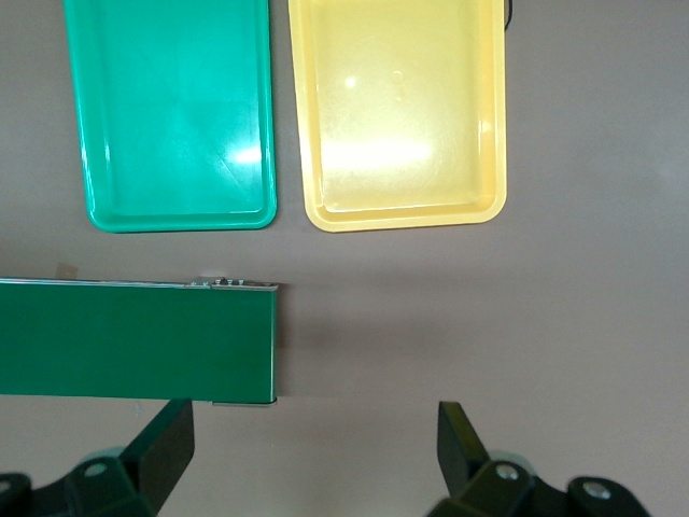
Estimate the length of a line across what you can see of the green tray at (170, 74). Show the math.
Physical size ≈ 25.3 cm
Edge pixels: (78, 117), (272, 109)
Apparent size = √((272 − 78)² + (117 − 109)²) = 194 px
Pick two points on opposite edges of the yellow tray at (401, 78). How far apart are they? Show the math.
Physical size ≈ 26.4 cm
Edge pixels: (299, 116), (504, 113)
Apparent size = √((504 − 299)² + (116 − 113)²) = 205 px
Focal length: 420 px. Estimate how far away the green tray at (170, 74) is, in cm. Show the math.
Depth = focal length × physical size ÷ apparent size = 420 × 25.3 ÷ 194 = 54.8 cm
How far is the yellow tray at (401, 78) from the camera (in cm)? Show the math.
Depth = focal length × physical size ÷ apparent size = 420 × 26.4 ÷ 205 = 54.1 cm
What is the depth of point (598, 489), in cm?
9.5
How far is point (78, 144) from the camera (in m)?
0.560
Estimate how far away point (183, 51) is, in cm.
54.4
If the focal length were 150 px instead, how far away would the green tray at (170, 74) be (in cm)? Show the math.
Depth = focal length × physical size ÷ apparent size = 150 × 25.3 ÷ 194 = 19.6 cm
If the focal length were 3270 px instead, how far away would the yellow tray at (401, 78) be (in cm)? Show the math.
Depth = focal length × physical size ÷ apparent size = 3270 × 26.4 ÷ 205 = 421.1 cm
